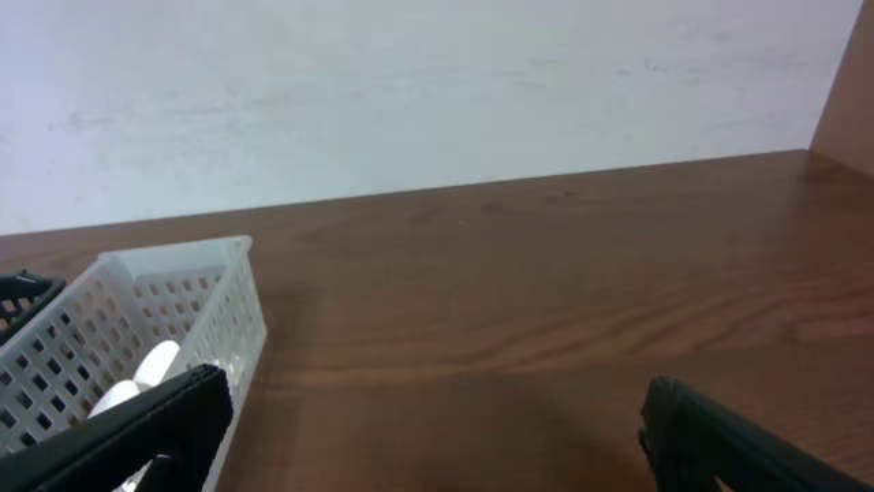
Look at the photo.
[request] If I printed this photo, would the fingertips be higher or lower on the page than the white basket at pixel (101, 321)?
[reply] lower
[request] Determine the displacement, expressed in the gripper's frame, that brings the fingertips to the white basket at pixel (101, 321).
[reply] left 247 mm / down 116 mm / forward 198 mm
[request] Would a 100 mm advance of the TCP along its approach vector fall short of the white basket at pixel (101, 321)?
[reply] yes
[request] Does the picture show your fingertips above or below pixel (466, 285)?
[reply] below
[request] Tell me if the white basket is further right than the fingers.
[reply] no
